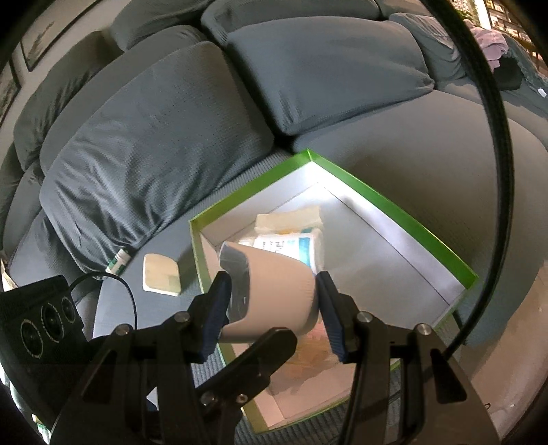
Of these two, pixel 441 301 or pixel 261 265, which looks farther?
pixel 441 301

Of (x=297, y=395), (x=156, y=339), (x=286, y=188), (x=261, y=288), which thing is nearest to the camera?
(x=156, y=339)

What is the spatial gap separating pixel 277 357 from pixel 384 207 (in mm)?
178

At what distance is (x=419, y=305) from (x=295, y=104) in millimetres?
451

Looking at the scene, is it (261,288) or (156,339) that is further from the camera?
(261,288)

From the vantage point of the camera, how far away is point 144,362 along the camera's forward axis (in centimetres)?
5.4

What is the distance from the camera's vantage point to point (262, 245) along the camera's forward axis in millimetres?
230

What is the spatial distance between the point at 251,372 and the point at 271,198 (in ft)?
0.862

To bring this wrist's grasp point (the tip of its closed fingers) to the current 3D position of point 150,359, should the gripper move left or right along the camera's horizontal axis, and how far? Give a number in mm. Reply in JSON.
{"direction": "left", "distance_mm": 48}

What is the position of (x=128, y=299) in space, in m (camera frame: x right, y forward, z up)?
(-0.312, 0.348, -0.159)

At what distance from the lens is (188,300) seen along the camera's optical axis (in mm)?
282

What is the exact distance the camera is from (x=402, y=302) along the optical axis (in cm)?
17.3

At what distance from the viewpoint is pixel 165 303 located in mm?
296

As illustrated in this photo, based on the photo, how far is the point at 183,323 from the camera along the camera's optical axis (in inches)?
2.68

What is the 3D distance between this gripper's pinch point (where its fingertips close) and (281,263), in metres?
0.028

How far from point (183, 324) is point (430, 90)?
84.4cm

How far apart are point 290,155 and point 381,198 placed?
1.028ft

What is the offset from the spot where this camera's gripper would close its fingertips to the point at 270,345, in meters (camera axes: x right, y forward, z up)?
(-0.003, -0.055, -0.011)

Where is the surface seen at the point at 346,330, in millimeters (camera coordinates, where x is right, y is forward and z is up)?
(26, 68, -39)

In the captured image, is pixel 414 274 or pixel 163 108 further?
pixel 163 108

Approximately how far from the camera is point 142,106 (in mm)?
319

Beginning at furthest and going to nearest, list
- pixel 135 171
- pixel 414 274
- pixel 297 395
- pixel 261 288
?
pixel 135 171 → pixel 414 274 → pixel 297 395 → pixel 261 288

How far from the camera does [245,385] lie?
0.061 meters

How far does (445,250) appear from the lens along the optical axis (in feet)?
0.430

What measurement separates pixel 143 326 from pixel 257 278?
32.6 cm

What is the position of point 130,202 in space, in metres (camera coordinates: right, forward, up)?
(-0.318, 0.384, 0.049)

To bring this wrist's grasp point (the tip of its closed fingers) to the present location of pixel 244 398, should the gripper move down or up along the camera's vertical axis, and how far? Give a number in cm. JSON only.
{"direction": "down", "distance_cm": 2.8}
